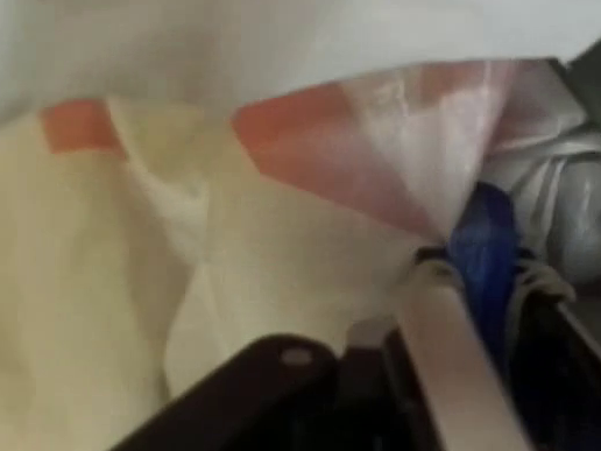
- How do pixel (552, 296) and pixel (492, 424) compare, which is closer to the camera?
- pixel (492, 424)
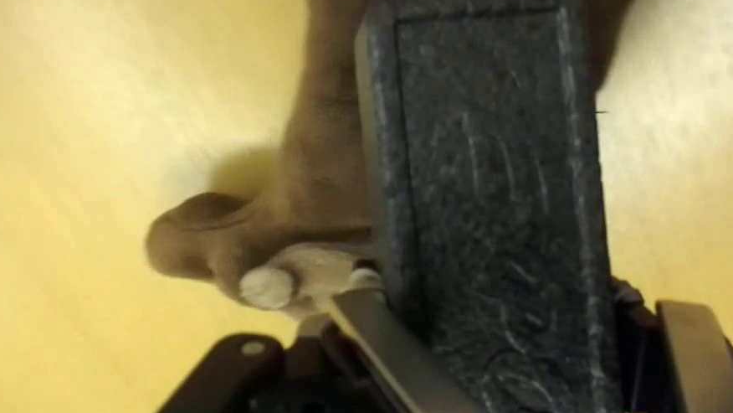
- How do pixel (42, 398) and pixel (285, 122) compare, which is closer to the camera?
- pixel (285, 122)
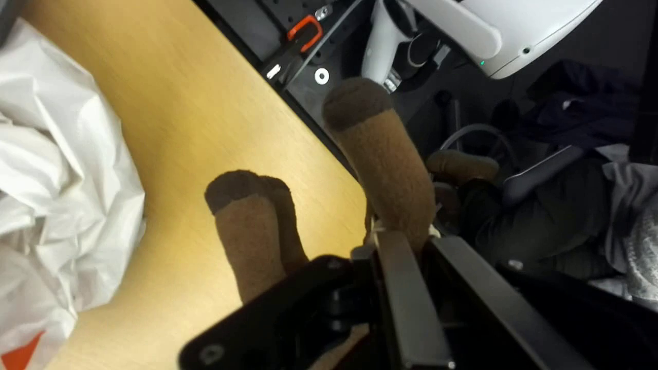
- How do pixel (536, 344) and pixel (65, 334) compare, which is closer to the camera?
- pixel (536, 344)
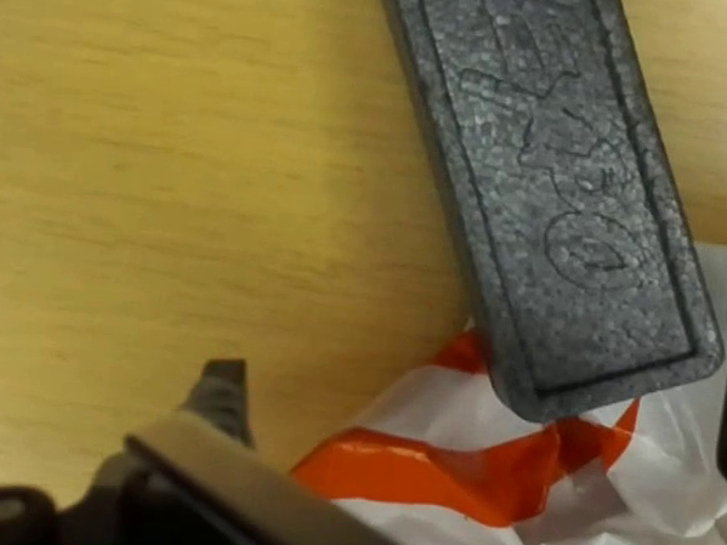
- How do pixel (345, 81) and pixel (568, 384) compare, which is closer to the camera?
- pixel (568, 384)
